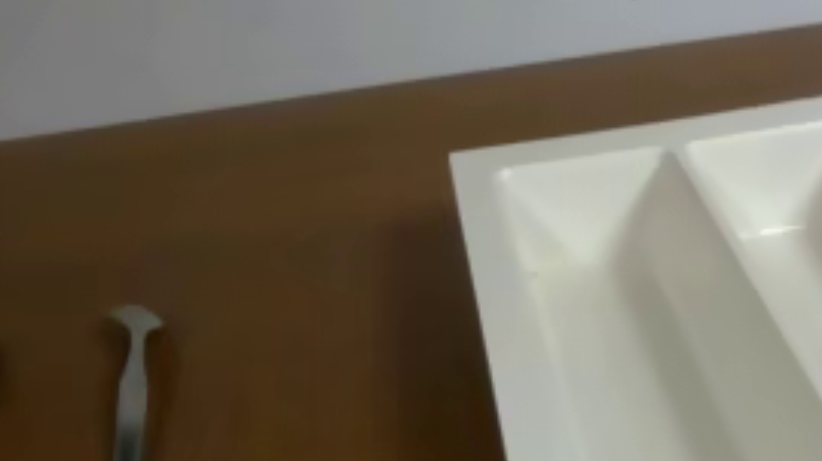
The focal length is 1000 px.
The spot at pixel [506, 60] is 0 millimetres above the table.
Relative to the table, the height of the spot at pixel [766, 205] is 15 millimetres.
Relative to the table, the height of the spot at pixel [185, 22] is 57 millimetres.
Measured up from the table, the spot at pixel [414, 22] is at 36 millimetres.
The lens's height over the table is 245 millimetres.
